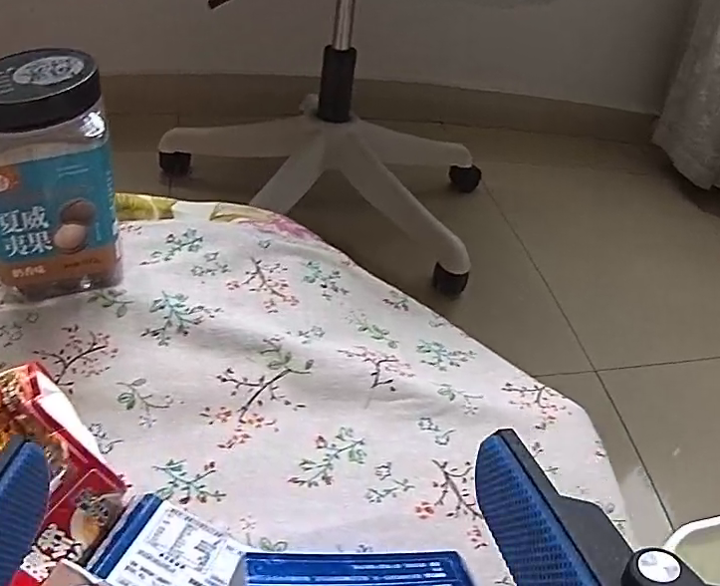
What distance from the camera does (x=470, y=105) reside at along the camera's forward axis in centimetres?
135.4

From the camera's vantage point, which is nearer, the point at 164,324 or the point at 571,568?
the point at 571,568

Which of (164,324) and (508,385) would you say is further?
(508,385)

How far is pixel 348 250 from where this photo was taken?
92.5cm

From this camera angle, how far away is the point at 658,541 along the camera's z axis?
2.046 feet

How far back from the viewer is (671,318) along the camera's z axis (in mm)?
955

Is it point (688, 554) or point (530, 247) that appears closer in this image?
point (688, 554)

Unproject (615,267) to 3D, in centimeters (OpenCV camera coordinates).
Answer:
(46.0, -4.3, 103.2)

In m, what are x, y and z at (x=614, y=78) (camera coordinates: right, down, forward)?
(0.656, -0.525, 1.386)

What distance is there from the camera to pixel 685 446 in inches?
29.29

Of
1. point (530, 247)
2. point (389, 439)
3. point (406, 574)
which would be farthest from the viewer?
point (530, 247)

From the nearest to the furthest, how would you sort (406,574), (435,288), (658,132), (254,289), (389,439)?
(406,574)
(389,439)
(254,289)
(435,288)
(658,132)

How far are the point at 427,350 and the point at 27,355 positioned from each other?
0.287 meters

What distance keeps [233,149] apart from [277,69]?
0.358 metres

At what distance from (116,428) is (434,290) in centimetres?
61.8

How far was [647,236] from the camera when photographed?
1.137 m

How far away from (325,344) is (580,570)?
33.0 cm

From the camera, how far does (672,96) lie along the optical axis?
1.298 meters

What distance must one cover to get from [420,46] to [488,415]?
106.8 centimetres

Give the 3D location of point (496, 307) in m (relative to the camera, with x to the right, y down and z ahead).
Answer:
(0.202, 0.021, 0.892)

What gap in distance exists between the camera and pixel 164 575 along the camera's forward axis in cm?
25.4

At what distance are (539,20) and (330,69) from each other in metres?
0.676

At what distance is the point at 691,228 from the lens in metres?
1.205
